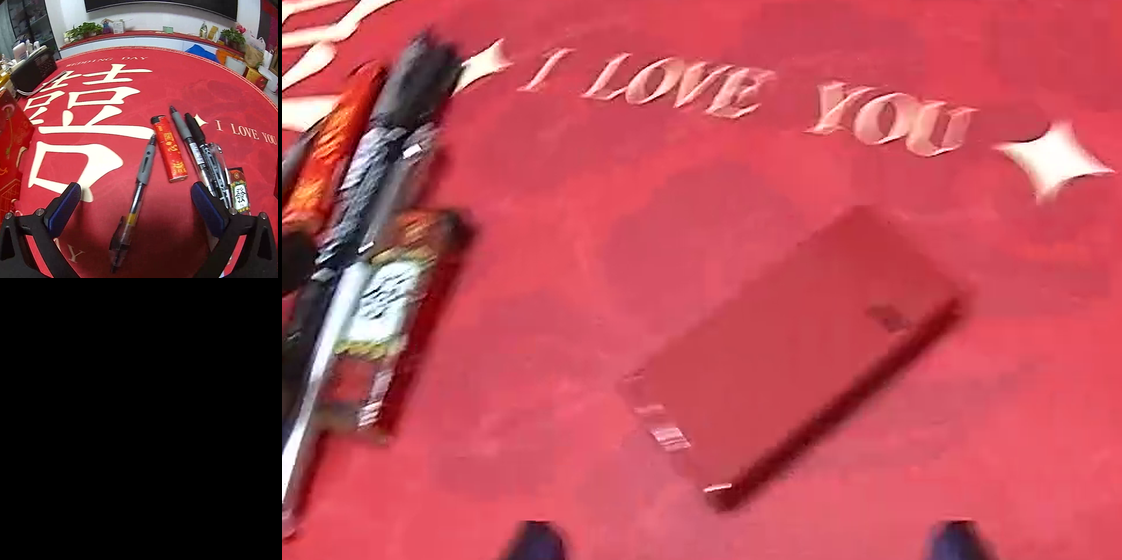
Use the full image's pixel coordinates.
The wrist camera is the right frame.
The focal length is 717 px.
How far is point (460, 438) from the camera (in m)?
0.166
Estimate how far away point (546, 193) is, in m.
0.197
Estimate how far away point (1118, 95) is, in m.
0.177
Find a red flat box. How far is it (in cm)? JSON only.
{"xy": [798, 345], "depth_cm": 15.7}
